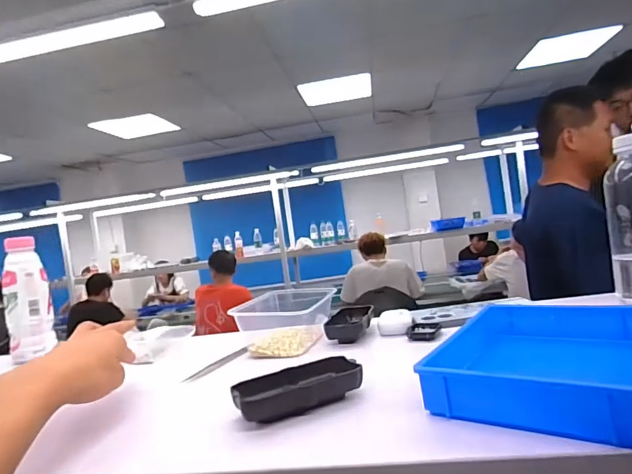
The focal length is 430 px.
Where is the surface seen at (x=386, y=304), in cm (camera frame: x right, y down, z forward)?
(15.6, 15.0, 95.7)

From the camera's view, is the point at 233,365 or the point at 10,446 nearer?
the point at 10,446

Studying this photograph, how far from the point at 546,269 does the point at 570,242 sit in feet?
0.37

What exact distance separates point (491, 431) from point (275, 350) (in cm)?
29.6

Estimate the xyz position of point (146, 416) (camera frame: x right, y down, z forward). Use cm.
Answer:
(-16.5, 17.5, 41.9)

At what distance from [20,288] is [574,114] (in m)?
1.38

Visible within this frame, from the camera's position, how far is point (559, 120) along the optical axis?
1.24 metres

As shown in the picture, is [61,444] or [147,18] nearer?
[61,444]

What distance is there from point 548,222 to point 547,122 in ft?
0.98

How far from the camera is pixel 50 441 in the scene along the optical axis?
37.5 cm

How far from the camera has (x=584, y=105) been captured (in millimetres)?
1301

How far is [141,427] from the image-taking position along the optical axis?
397 millimetres

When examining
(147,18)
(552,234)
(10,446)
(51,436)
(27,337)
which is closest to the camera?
(10,446)

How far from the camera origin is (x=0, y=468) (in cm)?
26.8

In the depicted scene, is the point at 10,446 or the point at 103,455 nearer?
the point at 10,446

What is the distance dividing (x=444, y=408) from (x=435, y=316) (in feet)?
0.93

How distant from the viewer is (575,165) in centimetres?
132.8

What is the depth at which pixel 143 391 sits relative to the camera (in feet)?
1.57

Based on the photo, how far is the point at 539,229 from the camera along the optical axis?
1.34m

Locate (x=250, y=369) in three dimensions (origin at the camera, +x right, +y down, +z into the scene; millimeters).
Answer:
(-77, 156, 507)

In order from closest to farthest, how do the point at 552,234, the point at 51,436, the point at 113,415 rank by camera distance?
the point at 51,436, the point at 113,415, the point at 552,234

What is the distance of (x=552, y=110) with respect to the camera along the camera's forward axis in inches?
48.90

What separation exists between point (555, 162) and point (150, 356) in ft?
4.12
